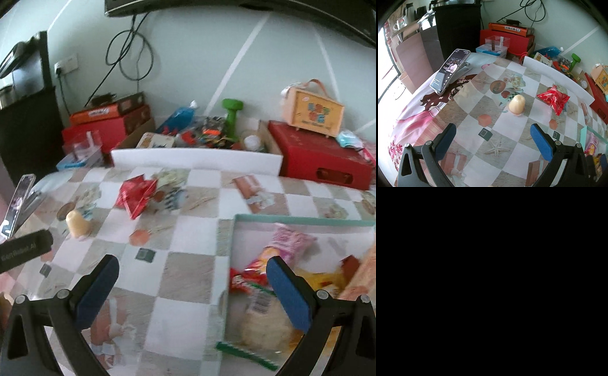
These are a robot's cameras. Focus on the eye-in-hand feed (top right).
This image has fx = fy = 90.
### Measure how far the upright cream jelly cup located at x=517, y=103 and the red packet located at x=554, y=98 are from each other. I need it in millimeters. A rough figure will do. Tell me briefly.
Just about 102 mm.

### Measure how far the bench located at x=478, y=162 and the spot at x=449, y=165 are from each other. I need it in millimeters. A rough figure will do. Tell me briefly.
Just about 62 mm.

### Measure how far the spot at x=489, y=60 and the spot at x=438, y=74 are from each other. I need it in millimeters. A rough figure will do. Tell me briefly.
Just about 202 mm.

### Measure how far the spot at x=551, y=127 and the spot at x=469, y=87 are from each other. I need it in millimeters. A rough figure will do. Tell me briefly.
Just about 232 mm.

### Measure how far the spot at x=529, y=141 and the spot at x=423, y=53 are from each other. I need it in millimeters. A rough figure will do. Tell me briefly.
Just about 806 mm.

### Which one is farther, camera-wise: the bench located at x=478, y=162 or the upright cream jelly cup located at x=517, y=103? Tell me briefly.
the upright cream jelly cup

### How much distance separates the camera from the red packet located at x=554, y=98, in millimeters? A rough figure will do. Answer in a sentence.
I'd say 180 mm.

